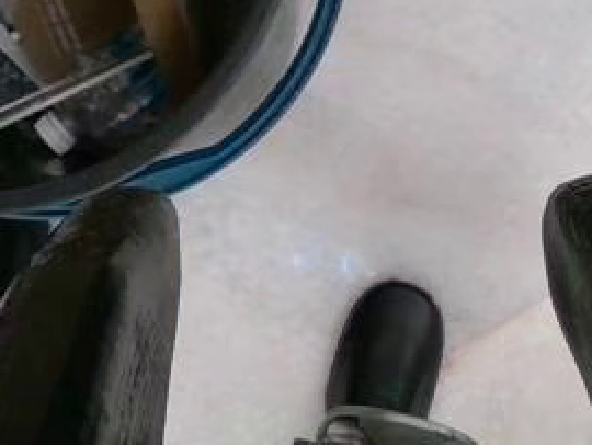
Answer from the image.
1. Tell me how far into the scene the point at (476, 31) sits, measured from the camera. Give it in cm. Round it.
I'd say 63 centimetres.
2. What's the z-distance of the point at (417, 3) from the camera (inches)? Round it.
About 25 inches from the camera.
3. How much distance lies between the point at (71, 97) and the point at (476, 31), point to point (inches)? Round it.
~11 inches
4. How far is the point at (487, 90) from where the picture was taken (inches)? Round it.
25 inches from the camera.
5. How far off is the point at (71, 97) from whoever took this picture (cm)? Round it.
The depth is 59 centimetres.
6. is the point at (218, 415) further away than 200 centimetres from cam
Nope
